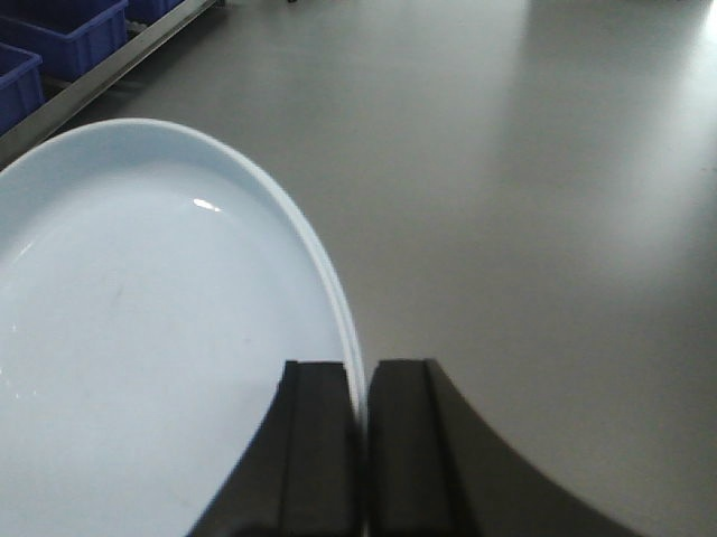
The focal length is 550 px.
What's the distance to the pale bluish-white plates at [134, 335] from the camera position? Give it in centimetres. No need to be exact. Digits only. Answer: 17
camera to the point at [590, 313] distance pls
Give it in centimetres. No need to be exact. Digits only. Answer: 136
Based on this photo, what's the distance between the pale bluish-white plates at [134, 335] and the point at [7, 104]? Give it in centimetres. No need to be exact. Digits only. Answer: 176
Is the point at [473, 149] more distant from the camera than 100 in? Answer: no
